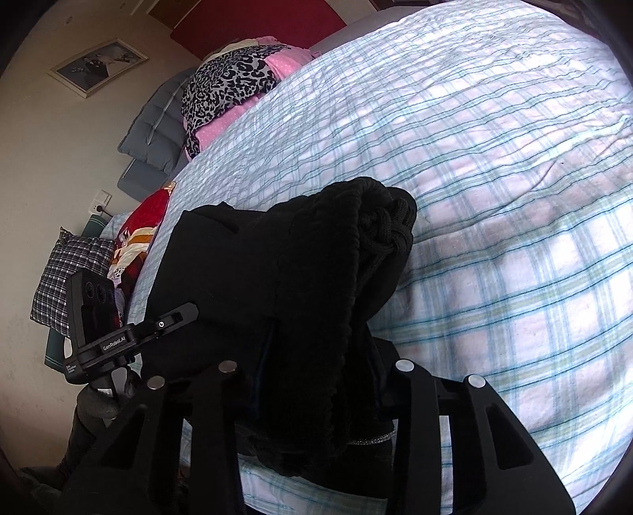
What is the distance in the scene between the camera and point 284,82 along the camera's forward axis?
508 millimetres

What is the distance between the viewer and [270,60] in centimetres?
74.5

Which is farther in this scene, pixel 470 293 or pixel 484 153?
pixel 484 153

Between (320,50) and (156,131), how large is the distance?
1.399 m

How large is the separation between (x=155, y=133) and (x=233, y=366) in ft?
5.518

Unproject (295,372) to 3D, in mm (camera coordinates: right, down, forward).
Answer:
(-7, 43, 86)

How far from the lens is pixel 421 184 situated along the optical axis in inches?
6.93

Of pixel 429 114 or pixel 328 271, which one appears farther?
pixel 429 114

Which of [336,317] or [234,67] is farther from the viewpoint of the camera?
[234,67]

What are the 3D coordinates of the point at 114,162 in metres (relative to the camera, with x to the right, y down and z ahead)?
(-1.249, -0.610, 1.058)

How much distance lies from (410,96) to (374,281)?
25.8cm

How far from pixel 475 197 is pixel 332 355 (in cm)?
14.5

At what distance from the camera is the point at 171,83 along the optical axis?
142.5cm

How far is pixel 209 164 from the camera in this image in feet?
2.025

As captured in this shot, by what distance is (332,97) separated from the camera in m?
0.370

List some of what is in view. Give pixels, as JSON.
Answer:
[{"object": "checked pillow", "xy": [55, 290]}, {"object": "pants", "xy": [277, 277]}]

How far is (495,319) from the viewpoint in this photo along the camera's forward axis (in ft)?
0.303

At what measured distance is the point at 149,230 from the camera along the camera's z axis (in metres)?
0.654
